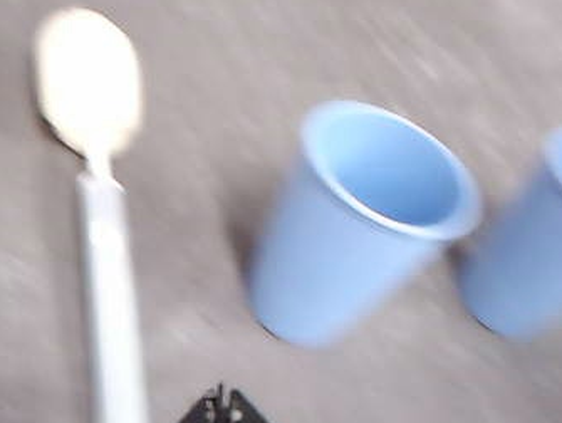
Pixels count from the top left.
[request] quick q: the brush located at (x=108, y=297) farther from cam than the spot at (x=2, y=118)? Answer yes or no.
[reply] no
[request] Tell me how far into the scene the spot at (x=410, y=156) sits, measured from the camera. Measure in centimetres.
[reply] about 38.2 centimetres
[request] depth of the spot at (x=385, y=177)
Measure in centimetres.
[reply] about 39.1 centimetres
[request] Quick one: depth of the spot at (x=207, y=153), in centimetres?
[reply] about 47.5 centimetres
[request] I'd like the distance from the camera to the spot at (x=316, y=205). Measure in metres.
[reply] about 0.331 metres
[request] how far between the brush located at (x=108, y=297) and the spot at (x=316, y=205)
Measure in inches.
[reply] about 4.2 inches
